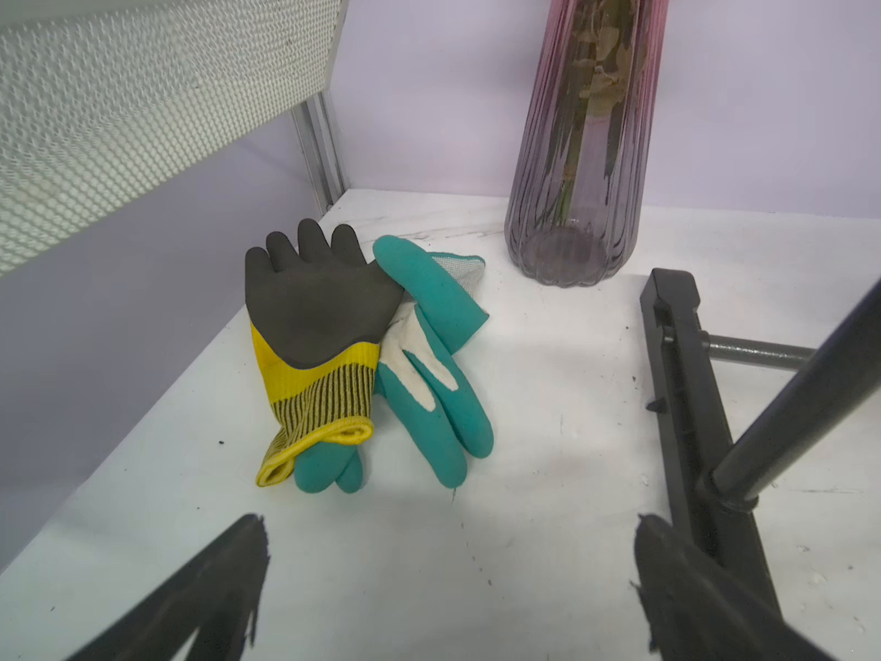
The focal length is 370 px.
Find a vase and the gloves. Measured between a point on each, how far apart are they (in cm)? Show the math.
Vase: pixel (580, 172), depth ≈ 24.2 cm
Gloves: pixel (335, 342), depth ≈ 22.2 cm
Offset across the image ≈ 18.6 cm
Depth offset = 24.2 − 22.2 = 2.0 cm
Distance = √(offset across the image² + depth offset²) = √(18.6² + 2.0²) = 18.7 cm
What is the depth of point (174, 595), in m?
0.07
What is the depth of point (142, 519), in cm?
18.8
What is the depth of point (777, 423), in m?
0.12
